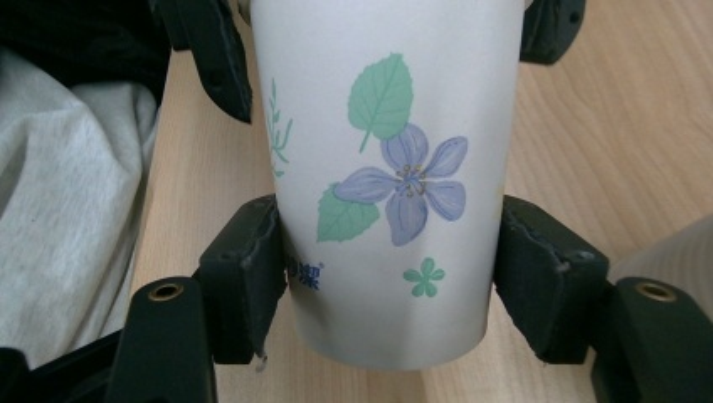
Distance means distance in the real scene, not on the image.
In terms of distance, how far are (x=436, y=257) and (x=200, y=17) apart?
74 mm

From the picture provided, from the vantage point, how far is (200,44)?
0.085 metres

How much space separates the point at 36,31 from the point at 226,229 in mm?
238

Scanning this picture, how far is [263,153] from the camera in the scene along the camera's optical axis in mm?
213

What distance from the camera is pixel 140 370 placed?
49 millimetres

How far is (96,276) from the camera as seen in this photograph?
17.2 cm

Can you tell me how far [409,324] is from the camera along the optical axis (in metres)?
0.077

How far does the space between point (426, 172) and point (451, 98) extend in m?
0.014

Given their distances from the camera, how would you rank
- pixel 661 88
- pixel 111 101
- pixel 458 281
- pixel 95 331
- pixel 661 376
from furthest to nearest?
pixel 111 101 > pixel 661 88 > pixel 95 331 > pixel 458 281 > pixel 661 376

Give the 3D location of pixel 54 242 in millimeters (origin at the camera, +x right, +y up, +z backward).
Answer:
(-140, -19, -168)

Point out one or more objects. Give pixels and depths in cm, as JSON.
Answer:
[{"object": "cup", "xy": [387, 183], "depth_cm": 6.7}]

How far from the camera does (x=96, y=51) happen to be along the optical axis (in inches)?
9.59

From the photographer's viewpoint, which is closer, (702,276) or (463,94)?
(463,94)

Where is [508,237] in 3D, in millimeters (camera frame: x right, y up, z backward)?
(34, -8, -82)

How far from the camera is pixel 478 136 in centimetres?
6.7

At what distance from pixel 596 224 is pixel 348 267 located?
0.154 metres

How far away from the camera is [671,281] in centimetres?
12.5

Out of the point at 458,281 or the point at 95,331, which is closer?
the point at 458,281
